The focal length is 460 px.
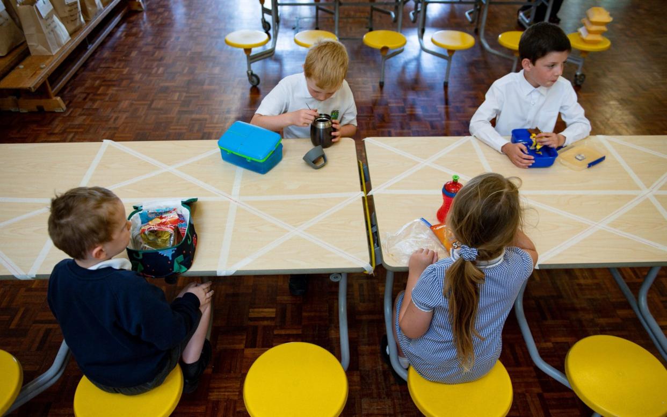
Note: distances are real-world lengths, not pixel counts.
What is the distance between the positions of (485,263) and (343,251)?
0.44 metres

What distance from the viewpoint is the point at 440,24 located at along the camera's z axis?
4.79m

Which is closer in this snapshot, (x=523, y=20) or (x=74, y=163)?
(x=74, y=163)

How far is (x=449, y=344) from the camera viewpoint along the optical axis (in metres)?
1.32

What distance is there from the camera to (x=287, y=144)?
74.7 inches

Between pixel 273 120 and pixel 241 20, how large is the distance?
330 cm

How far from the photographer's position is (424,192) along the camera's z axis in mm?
1670

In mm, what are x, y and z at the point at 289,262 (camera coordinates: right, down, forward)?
(-135, 164, 1393)

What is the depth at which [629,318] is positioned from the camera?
2074 millimetres

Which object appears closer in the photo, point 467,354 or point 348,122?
point 467,354

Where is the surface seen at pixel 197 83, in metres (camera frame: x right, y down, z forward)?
(-1.11, -1.02, 3.73)

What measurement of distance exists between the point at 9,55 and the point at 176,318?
3.02 meters

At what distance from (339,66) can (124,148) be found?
36.6 inches

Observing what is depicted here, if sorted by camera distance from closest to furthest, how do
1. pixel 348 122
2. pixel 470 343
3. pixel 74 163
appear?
pixel 470 343 → pixel 74 163 → pixel 348 122

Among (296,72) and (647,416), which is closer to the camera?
(647,416)

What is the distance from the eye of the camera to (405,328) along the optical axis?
132cm

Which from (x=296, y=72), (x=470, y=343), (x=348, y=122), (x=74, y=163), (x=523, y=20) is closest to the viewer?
(x=470, y=343)

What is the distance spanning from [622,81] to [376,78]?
2078mm

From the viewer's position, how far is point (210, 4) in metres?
5.10

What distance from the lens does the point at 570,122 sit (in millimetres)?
2074

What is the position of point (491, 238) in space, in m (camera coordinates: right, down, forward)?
(0.38, 0.07, 1.11)

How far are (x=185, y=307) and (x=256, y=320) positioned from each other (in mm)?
599

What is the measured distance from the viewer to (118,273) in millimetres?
1229
